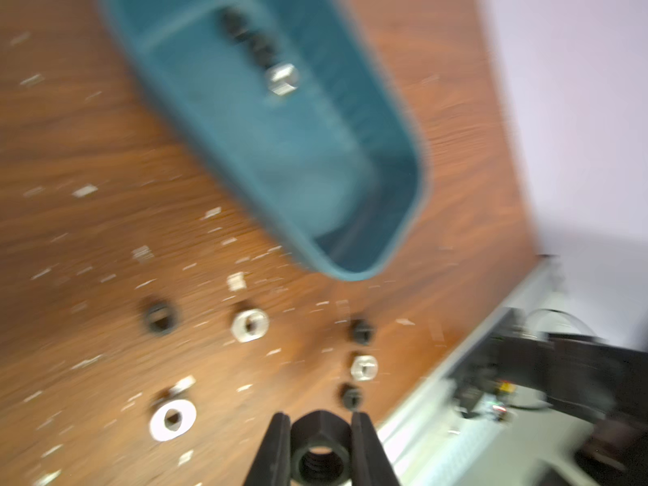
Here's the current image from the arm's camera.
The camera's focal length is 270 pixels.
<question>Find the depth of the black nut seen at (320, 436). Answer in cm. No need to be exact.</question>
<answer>Close to 7 centimeters.</answer>
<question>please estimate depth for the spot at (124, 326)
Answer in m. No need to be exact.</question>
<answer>It's about 0.18 meters away.</answer>
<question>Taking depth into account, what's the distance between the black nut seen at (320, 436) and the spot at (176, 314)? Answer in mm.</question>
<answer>170 millimeters</answer>
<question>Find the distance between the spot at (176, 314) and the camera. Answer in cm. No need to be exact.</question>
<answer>Estimated at 20 centimeters.</answer>
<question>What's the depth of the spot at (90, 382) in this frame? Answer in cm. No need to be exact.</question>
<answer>The spot at (90, 382) sits about 17 centimeters away.</answer>
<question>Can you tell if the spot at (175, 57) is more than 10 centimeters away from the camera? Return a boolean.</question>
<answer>true</answer>
